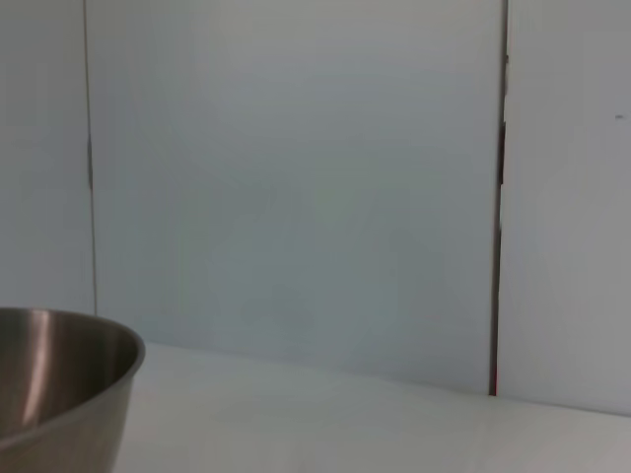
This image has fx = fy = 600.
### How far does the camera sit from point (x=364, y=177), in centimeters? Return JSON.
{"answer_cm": 48.5}

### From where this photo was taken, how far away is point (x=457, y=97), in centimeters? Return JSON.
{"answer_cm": 44.8}

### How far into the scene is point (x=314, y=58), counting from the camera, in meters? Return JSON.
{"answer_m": 0.490}

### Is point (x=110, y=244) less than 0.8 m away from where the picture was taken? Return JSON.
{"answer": true}

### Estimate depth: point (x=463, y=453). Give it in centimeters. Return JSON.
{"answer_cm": 37.5}

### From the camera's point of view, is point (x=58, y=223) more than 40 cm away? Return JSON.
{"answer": true}

